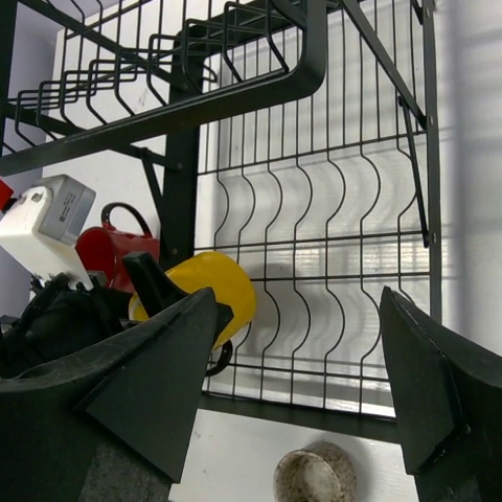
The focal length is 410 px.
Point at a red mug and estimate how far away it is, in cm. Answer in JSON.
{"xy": [104, 246], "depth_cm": 50.6}
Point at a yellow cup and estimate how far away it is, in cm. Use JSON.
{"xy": [210, 269], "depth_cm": 39.1}
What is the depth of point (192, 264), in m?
0.391
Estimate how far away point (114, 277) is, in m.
0.453
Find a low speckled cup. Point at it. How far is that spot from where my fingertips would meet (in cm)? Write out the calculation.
Where the fingertips would meet: at (296, 299), depth ~ 14.9 cm
Low speckled cup: at (315, 473), depth ~ 39.7 cm
Forward = object depth - fingertip depth = 39.7 - 14.9 = 24.8 cm
Right of the fingertips ~ 1.0 cm
Down from the fingertips ~ 20.0 cm
Straight-line distance = sqrt(forward**2 + right**2 + down**2) = sqrt(24.8**2 + 1.0**2 + 20.0**2) = 31.9 cm
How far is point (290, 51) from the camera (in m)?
0.461
